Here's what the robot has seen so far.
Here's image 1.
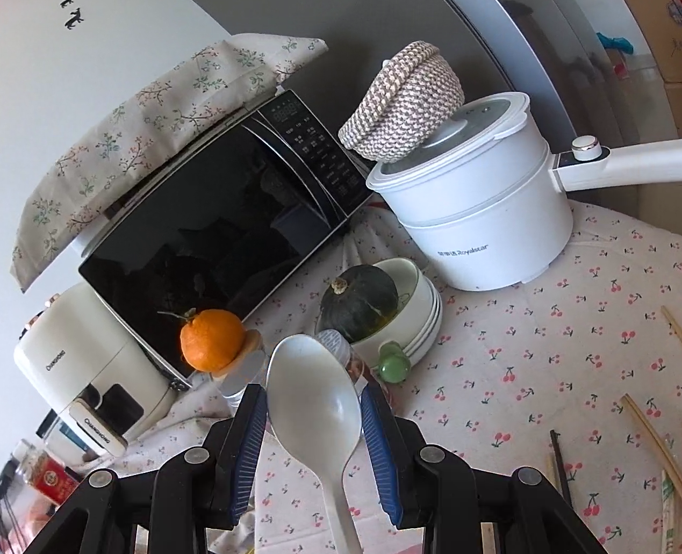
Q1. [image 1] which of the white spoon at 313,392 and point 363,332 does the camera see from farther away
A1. Point 363,332, I'd say.

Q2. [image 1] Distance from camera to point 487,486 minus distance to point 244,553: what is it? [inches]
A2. Just about -15.2 in.

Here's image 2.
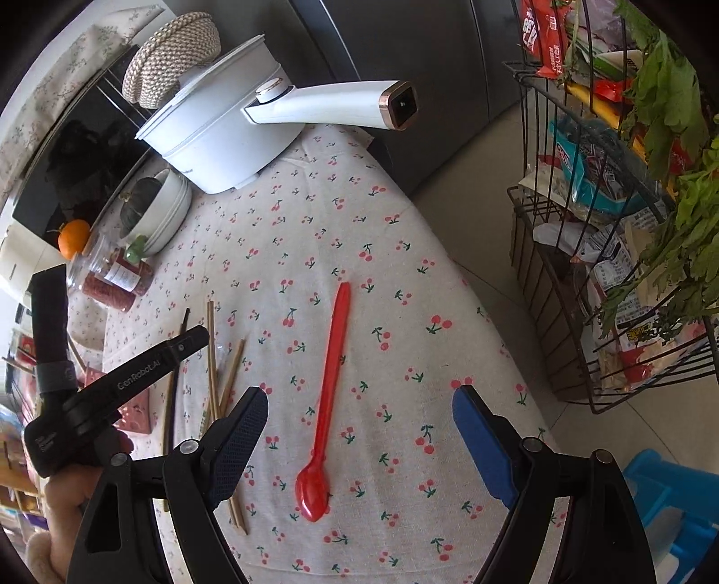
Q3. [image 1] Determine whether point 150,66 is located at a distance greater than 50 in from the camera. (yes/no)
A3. No

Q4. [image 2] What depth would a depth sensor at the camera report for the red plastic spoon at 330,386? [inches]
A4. Looks like 7.8 in.

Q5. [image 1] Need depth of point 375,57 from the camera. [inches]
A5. 21.0 in or so.

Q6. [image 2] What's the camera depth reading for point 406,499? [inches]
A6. 5.8 in.

